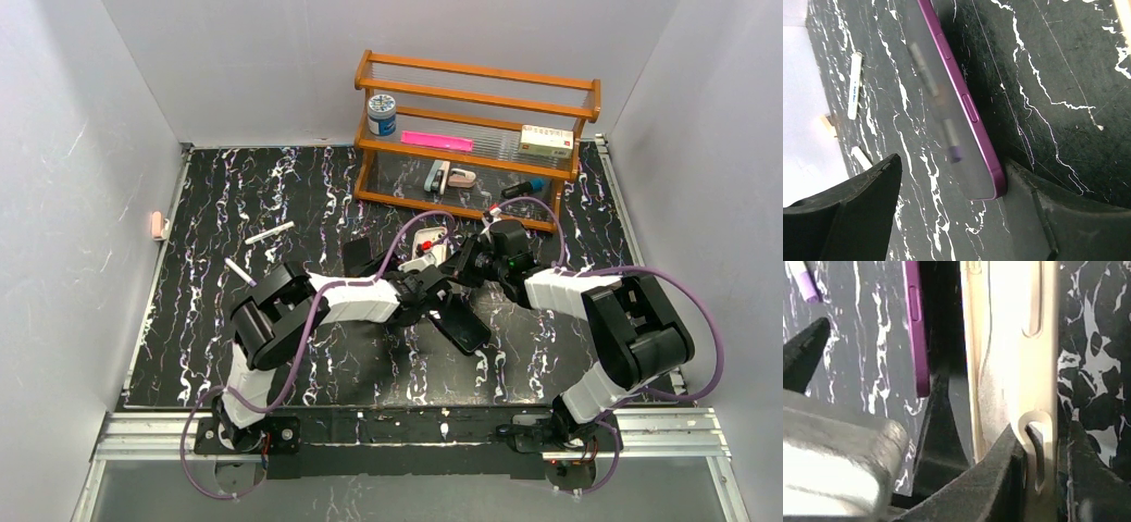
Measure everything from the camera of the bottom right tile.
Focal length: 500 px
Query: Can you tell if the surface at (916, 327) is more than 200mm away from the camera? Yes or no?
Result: yes
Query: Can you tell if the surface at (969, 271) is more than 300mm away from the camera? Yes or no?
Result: no
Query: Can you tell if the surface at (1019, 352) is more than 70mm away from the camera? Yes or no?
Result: yes
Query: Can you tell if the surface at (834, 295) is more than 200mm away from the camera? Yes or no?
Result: yes
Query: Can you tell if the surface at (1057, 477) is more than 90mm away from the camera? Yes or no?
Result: yes
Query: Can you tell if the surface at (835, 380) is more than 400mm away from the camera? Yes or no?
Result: yes
